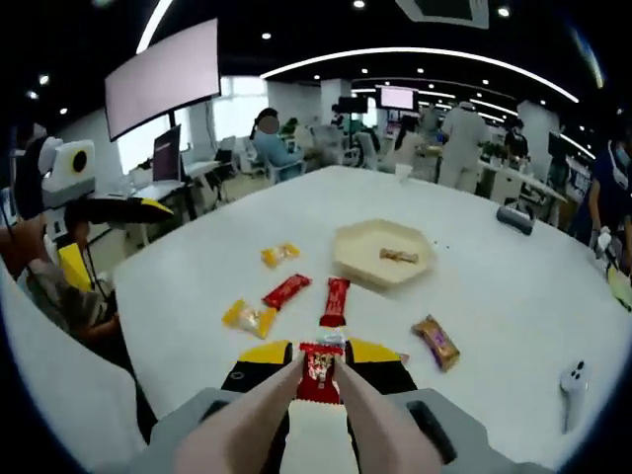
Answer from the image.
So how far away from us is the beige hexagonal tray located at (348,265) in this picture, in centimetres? Approx. 34.7 centimetres.
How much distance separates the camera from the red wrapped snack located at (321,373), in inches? Approx. 4.0 inches.
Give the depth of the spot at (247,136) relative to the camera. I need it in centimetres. Approx. 437.6 centimetres.
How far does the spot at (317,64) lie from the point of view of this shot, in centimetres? Approx. 403.3 centimetres.
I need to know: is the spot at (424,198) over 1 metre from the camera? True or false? False.
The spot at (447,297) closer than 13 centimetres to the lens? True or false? False.
